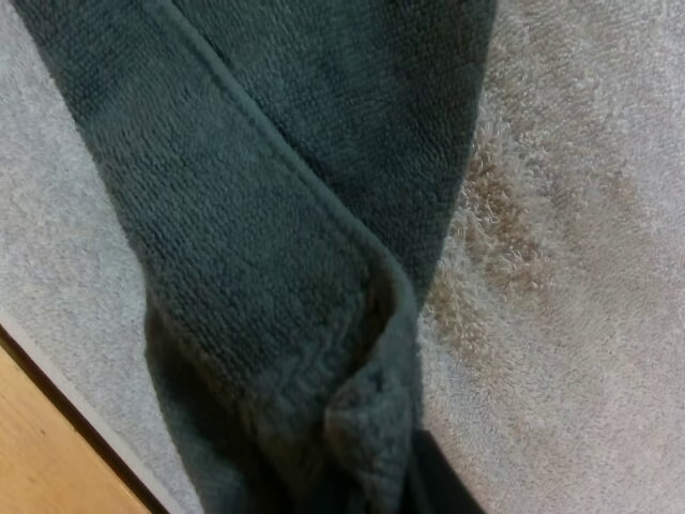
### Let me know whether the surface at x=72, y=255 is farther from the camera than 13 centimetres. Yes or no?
Yes

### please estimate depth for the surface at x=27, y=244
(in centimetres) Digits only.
30.4

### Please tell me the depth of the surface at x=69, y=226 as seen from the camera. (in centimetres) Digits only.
30.3

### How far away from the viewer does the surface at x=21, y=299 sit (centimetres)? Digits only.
31.5

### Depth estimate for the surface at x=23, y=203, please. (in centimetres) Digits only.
29.6

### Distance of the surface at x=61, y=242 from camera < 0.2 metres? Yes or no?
No

